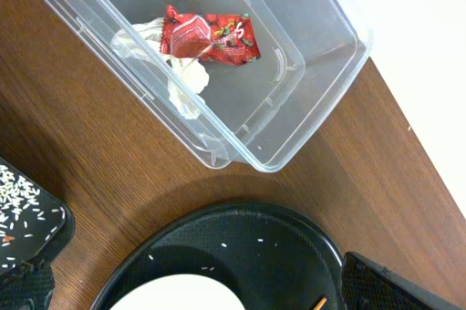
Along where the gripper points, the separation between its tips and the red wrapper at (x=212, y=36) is 27 centimeters.
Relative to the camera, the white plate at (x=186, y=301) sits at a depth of 32 centimeters.
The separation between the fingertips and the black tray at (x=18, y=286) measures 5 centimeters.
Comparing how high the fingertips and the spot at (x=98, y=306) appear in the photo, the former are higher.
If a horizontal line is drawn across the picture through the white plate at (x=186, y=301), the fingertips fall above it.
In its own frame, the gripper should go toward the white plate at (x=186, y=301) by 1 centimeter left and 21 centimeters down.
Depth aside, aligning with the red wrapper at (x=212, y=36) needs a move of 1 centimeter right and 6 centimeters up.
